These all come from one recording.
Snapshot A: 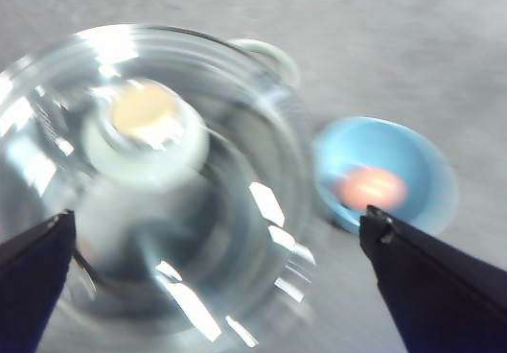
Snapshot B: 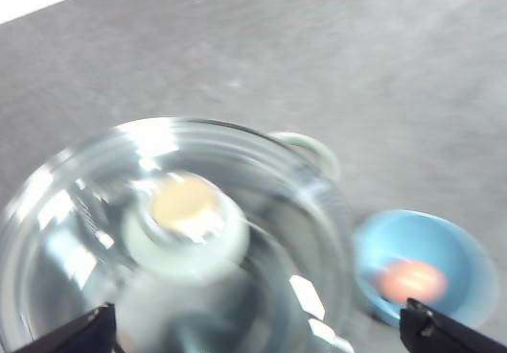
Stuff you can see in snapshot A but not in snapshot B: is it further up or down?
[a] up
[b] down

[b]

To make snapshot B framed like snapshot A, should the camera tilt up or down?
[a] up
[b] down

[b]

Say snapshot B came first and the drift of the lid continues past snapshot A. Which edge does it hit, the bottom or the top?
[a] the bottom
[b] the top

[b]

